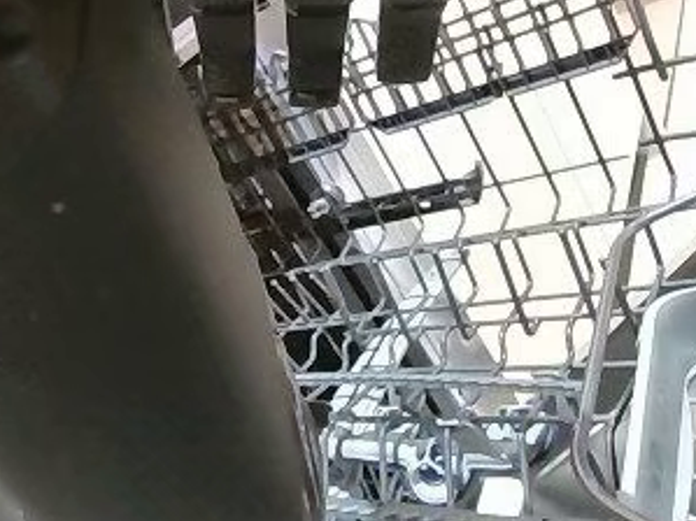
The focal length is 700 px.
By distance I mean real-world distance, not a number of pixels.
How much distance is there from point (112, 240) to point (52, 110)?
1.2 cm

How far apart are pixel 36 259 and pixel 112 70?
0.017 meters

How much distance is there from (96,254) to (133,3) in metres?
0.021

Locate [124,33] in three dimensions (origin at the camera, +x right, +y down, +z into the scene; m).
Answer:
(-0.018, -0.018, 0.054)

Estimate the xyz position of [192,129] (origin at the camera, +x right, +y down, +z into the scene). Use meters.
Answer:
(-0.015, -0.012, 0.064)

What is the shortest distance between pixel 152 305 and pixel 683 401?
308 millimetres

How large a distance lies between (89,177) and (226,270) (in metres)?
0.019

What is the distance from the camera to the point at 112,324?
0.201 feet

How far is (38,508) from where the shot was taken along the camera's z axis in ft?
0.241

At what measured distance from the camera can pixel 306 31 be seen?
16.1 cm

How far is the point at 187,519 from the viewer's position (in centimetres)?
7.9

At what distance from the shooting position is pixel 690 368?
332mm

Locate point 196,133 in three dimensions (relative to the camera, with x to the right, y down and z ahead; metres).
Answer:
(-0.014, -0.012, 0.065)

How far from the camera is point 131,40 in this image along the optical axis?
55 millimetres

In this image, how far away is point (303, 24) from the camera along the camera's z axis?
15.7 cm

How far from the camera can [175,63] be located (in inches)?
2.44

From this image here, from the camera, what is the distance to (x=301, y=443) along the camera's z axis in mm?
90
